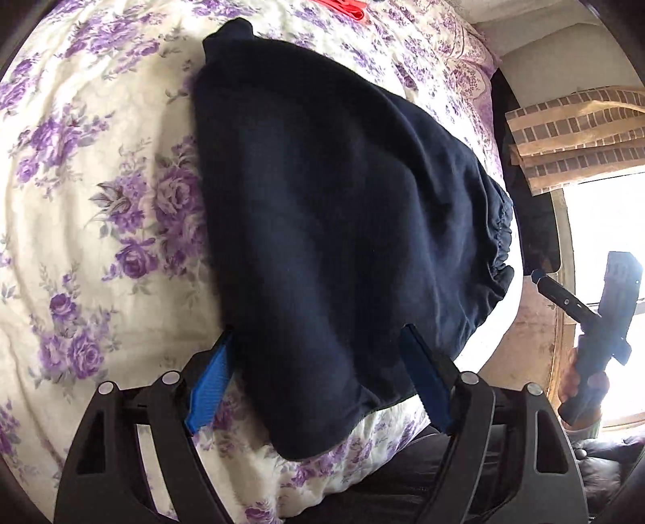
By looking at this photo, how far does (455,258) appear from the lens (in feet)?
0.570

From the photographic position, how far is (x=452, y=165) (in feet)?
0.508

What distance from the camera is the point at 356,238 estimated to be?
0.126 metres

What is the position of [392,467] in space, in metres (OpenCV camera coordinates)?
(0.067, 0.187, 0.165)

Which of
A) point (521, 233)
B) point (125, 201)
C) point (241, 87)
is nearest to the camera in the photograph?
point (125, 201)

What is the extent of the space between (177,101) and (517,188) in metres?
0.955

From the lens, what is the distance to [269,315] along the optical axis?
0.103 metres

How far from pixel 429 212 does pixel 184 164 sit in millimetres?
152

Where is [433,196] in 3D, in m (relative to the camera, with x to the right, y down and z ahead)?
(0.076, -0.046, 0.150)

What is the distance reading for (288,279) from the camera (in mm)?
107

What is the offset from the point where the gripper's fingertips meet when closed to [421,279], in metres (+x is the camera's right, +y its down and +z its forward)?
(0.058, -0.026, 0.005)

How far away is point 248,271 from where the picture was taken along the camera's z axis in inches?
4.07

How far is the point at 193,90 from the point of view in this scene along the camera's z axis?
106mm

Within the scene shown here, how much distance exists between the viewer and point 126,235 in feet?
0.285

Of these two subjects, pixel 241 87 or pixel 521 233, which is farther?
pixel 521 233

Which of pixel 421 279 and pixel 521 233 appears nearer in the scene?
pixel 421 279

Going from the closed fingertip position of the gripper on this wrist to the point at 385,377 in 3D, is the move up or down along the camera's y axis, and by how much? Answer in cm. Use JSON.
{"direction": "down", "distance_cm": 3.1}

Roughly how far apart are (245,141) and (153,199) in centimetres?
5.2

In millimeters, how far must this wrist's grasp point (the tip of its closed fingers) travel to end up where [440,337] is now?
96

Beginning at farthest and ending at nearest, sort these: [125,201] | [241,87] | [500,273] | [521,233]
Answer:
[521,233], [500,273], [241,87], [125,201]

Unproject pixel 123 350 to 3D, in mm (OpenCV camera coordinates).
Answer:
(-89, 39, 81)

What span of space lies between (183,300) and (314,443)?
99mm

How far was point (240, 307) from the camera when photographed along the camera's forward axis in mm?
106

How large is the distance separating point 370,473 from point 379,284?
17.9cm

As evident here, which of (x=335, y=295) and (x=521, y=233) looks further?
(x=521, y=233)

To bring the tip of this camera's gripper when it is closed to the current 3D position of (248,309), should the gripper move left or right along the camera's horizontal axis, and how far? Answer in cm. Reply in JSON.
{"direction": "left", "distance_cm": 3.1}

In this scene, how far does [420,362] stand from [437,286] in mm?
89
